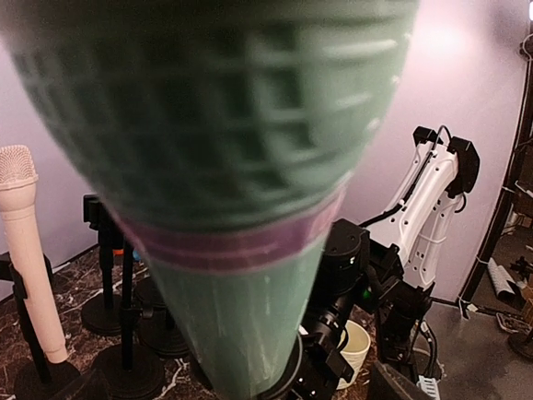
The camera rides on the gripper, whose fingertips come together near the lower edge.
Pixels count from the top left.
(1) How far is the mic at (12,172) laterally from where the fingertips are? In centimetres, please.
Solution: left: 19 cm
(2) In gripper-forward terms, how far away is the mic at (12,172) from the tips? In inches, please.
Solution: 6 in
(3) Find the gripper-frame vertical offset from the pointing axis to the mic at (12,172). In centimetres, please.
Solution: up: 4 cm
